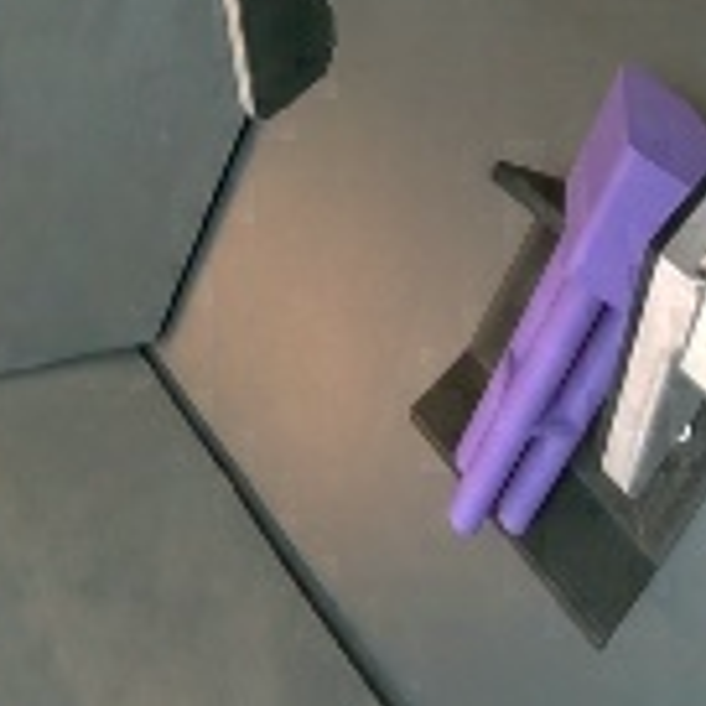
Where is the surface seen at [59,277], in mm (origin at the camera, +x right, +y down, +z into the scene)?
(-177, -34, 504)

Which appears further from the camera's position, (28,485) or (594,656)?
(28,485)

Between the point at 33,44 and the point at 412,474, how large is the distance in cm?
26.9

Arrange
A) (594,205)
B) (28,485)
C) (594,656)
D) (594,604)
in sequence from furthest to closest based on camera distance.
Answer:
(28,485)
(594,656)
(594,604)
(594,205)

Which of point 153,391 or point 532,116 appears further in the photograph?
point 153,391

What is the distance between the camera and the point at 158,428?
0.511 metres

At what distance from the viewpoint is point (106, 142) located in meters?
0.473

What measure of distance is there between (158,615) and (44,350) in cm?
15.2

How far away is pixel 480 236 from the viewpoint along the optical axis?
40.2 cm

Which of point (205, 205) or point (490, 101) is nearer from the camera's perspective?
point (490, 101)

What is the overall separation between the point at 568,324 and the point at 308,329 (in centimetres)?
20.6

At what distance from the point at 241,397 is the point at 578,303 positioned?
0.862ft

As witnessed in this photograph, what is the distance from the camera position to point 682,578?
354mm

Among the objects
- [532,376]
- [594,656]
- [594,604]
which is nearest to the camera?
[532,376]

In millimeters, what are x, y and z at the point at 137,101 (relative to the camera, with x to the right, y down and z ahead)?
(-120, -106, 466)

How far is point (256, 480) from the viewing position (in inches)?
19.33

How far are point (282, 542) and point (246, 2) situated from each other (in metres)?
0.362

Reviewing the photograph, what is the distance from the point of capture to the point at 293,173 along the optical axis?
0.464 metres

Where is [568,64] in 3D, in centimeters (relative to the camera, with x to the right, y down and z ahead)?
(10.0, -10.0, 37.4)

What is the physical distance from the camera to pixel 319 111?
0.452m

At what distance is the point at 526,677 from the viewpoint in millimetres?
399

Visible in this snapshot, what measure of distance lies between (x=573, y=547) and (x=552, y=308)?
0.356 ft

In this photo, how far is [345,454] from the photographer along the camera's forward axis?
45.4 cm
